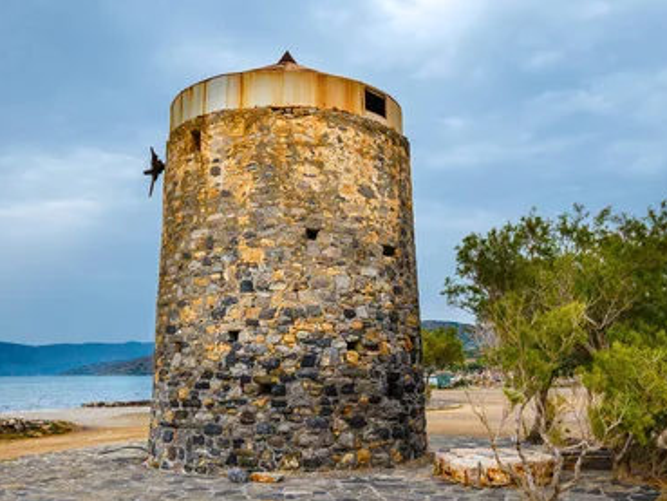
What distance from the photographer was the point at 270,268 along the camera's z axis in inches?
417

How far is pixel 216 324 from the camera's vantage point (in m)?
10.6

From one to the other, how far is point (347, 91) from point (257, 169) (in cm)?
225

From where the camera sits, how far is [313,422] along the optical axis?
10.3 metres

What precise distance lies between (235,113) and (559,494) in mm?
7713

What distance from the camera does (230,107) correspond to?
11.2 metres

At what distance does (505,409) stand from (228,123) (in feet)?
21.6

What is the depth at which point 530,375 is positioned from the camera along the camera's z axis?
28.2 feet

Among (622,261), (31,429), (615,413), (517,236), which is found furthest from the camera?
(31,429)

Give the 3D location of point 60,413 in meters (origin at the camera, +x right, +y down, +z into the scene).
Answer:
(-15.15, 8.98, 35.56)

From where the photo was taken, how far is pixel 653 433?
29.6 ft

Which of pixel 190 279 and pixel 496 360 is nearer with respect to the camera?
pixel 496 360

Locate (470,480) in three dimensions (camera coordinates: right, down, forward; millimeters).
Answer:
(1907, 3185, 9096)

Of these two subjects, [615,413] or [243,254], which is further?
[243,254]

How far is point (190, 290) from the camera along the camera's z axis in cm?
1105

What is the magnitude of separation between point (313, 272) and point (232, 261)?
4.55 feet

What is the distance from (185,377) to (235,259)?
2.18 meters

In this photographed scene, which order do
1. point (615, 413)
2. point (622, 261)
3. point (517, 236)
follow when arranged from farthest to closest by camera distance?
1. point (517, 236)
2. point (622, 261)
3. point (615, 413)

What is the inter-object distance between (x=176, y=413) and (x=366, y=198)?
4.91 m

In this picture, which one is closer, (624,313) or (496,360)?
(496,360)

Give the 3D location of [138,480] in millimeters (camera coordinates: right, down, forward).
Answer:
(-2950, 3448, 9745)

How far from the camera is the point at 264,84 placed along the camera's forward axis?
440 inches

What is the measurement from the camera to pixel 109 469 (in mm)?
10765
